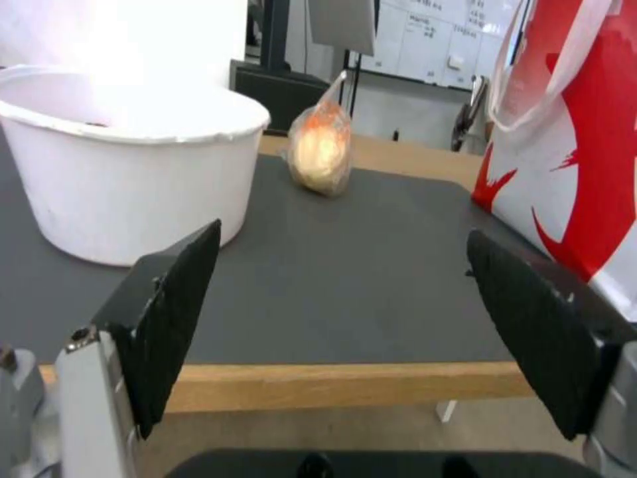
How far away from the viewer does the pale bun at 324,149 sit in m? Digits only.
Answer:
0.455
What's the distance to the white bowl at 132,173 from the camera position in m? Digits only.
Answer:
0.238
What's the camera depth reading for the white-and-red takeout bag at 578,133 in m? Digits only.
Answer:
0.362
